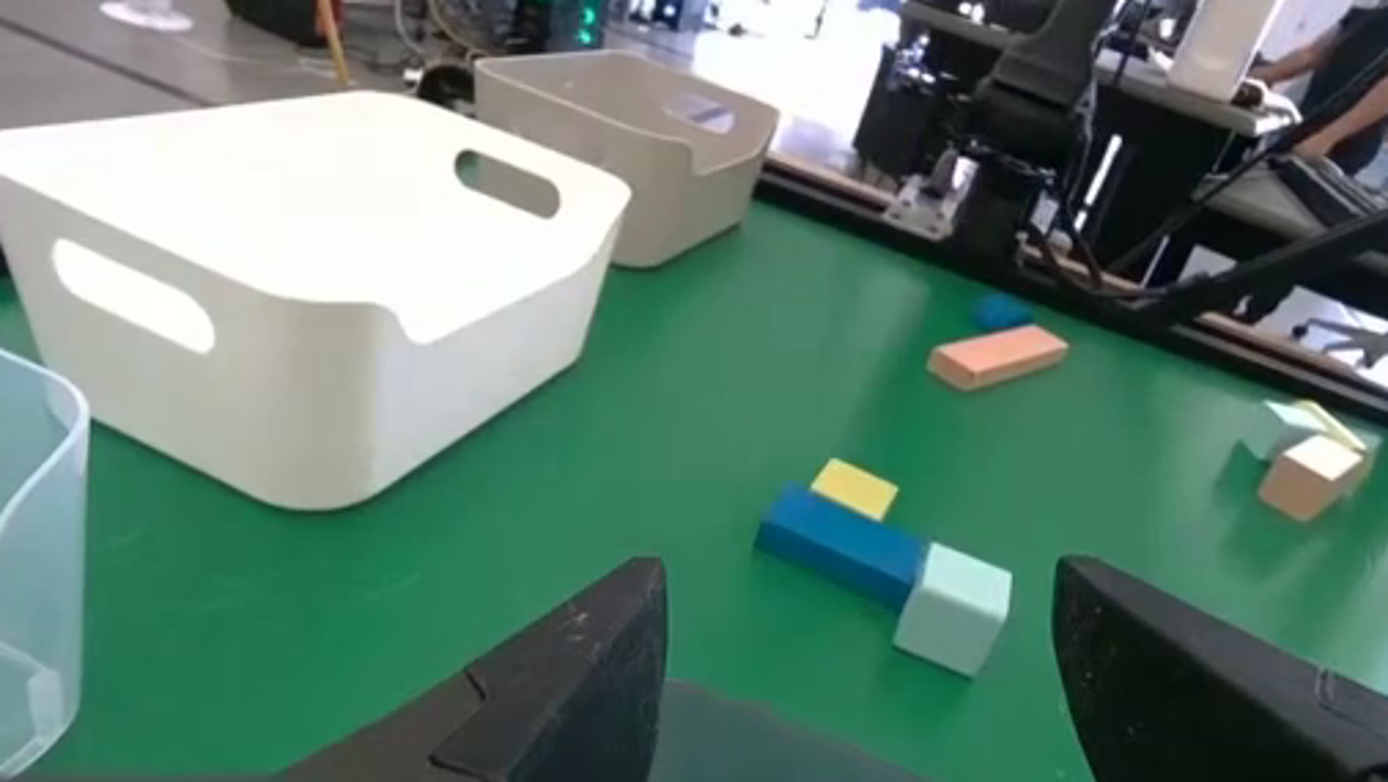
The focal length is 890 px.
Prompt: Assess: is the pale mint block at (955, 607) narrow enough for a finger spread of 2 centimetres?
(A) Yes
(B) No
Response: (B) No

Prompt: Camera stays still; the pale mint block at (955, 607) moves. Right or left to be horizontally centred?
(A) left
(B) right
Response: (A) left

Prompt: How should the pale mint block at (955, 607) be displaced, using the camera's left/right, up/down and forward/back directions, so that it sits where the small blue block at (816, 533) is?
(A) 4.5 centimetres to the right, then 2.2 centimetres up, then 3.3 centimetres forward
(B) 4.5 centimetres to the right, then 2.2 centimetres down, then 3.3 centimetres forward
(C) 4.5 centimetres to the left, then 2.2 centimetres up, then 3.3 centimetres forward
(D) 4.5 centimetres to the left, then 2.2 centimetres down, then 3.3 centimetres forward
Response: (C) 4.5 centimetres to the left, then 2.2 centimetres up, then 3.3 centimetres forward

